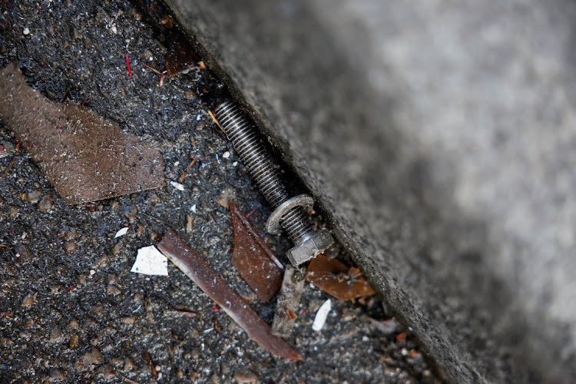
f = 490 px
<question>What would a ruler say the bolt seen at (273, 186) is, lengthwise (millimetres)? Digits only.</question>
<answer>69</answer>
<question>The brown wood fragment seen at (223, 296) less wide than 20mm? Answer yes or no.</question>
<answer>Yes</answer>
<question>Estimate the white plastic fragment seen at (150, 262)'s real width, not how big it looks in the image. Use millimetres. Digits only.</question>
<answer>13</answer>
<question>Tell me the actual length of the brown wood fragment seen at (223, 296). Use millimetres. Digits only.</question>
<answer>75</answer>
